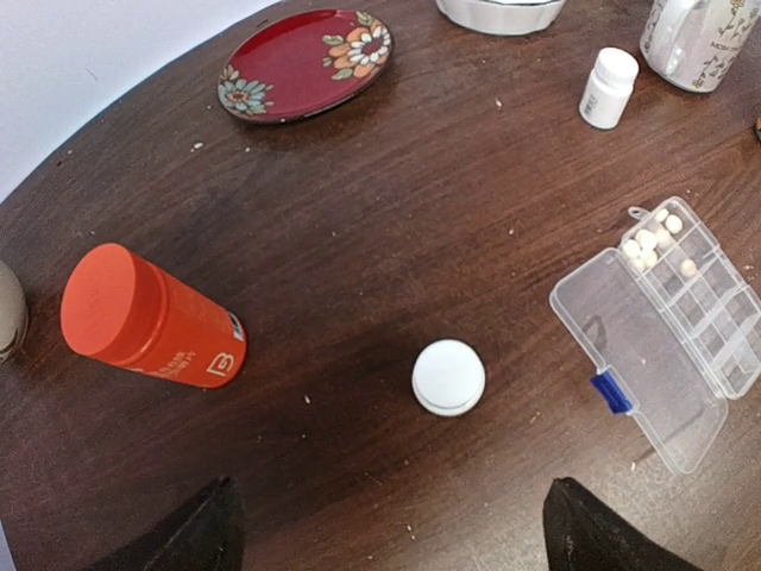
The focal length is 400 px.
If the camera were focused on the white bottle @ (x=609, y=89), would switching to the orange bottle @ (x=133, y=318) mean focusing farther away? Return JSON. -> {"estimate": "no"}
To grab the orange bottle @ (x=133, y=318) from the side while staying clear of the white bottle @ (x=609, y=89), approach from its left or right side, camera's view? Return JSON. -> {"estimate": "left"}
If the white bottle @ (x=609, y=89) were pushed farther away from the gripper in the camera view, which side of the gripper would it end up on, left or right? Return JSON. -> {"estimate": "right"}
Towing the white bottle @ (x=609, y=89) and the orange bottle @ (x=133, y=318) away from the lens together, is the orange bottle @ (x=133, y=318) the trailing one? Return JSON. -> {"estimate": "yes"}
